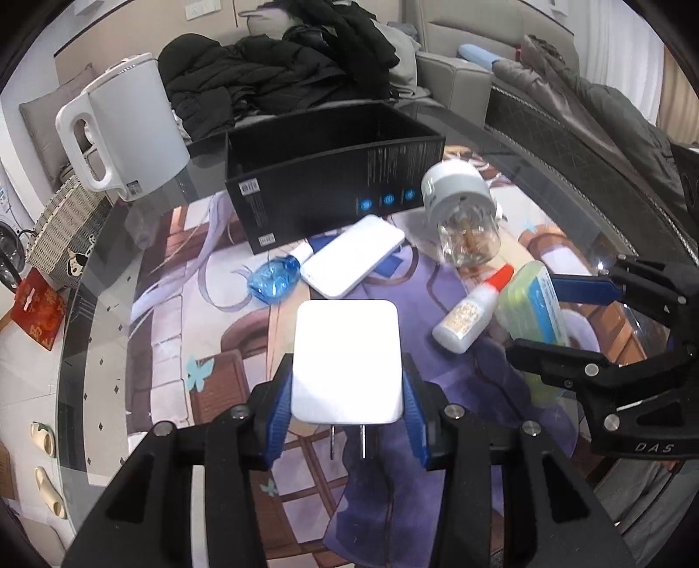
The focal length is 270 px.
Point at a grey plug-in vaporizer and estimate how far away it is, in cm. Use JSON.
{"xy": [463, 210], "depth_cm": 17.4}
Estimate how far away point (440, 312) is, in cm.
17.3
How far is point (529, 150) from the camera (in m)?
0.740
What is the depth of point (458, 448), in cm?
6.1
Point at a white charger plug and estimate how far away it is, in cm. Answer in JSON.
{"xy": [346, 361], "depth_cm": 10.7}
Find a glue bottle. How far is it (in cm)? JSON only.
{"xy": [472, 313], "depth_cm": 14.8}
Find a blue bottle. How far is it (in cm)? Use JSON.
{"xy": [273, 280], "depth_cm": 17.9}
